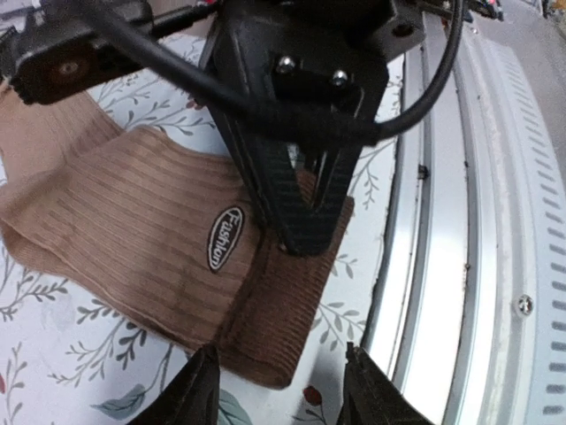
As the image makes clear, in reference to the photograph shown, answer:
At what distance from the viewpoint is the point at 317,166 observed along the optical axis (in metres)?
0.12

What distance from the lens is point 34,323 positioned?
0.11 meters

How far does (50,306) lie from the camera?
11.1 cm

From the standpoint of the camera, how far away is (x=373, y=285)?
12.0cm

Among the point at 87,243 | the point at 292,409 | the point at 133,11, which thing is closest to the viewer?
the point at 133,11

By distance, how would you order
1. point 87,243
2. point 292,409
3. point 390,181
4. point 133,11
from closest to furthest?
point 133,11 → point 292,409 → point 87,243 → point 390,181

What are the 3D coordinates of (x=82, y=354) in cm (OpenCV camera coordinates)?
(-8.7, 6.4, 10.2)

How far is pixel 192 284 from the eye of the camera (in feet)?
0.37

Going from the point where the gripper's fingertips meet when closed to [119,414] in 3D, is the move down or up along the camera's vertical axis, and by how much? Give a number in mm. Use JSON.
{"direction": "down", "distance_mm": 32}

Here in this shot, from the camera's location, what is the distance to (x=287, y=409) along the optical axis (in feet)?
0.32

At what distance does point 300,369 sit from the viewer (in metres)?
0.10

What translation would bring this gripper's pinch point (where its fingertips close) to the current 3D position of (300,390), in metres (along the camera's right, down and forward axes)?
(0.007, 0.017, 0.006)

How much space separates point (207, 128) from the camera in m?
0.16

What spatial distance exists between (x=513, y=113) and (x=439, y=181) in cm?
11.2

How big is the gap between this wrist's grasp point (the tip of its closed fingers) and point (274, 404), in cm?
2.2

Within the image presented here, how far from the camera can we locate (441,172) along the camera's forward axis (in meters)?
0.15

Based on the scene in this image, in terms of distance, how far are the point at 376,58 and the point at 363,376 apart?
107mm

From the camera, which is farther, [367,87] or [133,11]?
[367,87]

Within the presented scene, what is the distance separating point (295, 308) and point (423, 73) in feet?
0.64

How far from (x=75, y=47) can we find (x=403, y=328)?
15.6 cm

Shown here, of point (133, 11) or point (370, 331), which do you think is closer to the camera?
point (133, 11)

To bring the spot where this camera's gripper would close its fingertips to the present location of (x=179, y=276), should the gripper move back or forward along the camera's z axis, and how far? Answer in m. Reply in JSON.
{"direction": "forward", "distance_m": 0.021}

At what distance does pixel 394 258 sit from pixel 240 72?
0.324 ft

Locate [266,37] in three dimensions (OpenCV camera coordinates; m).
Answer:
(-0.004, -0.052, 0.082)

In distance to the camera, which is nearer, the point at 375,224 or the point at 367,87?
the point at 367,87

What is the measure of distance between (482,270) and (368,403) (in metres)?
0.10

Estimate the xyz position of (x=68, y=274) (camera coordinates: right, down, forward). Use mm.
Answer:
(-102, 31, 118)
